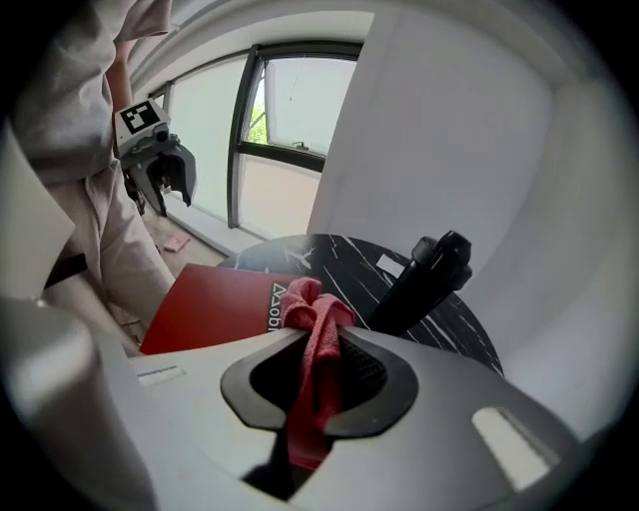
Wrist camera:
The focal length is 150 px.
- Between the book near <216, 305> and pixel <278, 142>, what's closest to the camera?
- the book near <216, 305>
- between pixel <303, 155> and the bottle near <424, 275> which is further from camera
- pixel <303, 155>
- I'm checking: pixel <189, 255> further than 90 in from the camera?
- no
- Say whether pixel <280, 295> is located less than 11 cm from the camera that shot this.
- no
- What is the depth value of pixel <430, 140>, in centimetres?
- roughly 47.1 cm
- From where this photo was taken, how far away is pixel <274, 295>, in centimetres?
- roughly 23.4 cm
